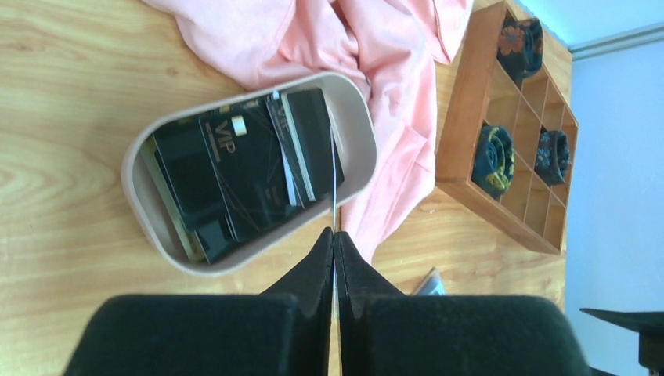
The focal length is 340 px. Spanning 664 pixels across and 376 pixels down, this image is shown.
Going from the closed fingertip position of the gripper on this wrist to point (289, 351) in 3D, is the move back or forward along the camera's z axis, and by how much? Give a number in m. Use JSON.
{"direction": "back", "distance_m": 0.116}

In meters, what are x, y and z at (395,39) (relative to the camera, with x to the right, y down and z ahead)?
(0.048, -0.128, 0.284)

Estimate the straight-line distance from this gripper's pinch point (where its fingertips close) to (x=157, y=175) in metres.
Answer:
0.12

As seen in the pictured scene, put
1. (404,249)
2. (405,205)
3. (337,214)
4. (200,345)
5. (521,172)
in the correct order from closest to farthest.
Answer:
(200,345), (337,214), (405,205), (404,249), (521,172)

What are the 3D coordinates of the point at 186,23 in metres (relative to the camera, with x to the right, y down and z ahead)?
(-0.099, -0.109, 0.218)

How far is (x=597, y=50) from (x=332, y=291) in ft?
3.14

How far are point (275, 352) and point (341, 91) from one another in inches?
10.53

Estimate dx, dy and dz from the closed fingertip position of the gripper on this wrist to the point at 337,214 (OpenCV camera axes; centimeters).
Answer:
(0.0, 0.3, 17.2)

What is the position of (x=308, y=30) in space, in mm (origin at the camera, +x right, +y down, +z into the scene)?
(-23, -125, 261)

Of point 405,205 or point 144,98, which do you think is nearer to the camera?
point 144,98

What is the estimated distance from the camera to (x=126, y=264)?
213mm

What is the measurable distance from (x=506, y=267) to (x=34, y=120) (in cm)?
60.9

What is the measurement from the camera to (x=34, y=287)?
0.607 ft

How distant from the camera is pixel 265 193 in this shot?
0.799ft

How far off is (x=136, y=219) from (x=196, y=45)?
12.1cm

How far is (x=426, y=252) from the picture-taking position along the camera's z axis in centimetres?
41.7

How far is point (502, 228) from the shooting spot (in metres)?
0.53

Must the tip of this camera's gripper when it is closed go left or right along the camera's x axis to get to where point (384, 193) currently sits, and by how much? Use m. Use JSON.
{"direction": "right", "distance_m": 0.047}

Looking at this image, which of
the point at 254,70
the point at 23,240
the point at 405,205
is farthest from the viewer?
the point at 405,205

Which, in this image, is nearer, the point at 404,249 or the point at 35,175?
the point at 35,175

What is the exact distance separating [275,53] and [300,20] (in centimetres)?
3.3

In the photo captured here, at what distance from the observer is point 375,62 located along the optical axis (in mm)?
294

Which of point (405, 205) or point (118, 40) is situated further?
point (405, 205)

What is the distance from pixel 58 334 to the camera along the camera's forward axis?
0.630 ft

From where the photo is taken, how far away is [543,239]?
0.53 meters

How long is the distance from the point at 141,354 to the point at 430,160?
356 millimetres

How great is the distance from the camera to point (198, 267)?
8.29 inches
